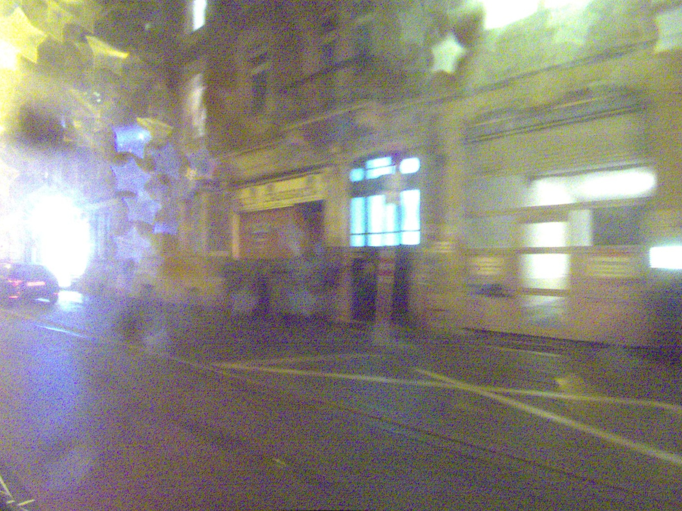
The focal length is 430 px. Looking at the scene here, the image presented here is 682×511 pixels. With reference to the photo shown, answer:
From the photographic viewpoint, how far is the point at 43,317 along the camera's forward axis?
38.3 feet

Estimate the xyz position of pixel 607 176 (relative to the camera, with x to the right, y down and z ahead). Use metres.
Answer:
(4.08, -1.18, 6.65)

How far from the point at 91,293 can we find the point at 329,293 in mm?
14003

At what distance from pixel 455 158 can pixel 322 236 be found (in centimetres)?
416

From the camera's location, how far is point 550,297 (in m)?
7.03

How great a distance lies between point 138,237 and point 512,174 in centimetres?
1406

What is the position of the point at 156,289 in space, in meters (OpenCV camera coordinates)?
(-6.58, 1.19, 14.95)

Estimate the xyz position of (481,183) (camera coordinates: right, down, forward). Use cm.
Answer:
(258, -130, 791)

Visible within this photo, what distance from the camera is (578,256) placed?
22.6ft

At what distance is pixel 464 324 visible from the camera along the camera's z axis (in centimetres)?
801

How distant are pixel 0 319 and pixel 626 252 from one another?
48.3 ft

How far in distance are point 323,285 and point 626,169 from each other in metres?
5.89

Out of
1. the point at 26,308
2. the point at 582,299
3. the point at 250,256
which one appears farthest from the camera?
the point at 26,308

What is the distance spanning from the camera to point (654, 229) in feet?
20.4

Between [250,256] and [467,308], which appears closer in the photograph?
[467,308]

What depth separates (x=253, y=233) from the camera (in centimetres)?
1185

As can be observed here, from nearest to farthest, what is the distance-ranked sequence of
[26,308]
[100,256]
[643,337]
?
[643,337], [26,308], [100,256]

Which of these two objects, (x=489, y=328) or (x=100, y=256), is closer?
(x=489, y=328)

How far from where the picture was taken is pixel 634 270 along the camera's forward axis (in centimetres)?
640

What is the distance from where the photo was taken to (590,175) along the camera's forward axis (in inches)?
266

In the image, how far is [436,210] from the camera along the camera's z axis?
824cm

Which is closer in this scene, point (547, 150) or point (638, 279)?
point (638, 279)

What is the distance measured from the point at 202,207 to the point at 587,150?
1096 cm
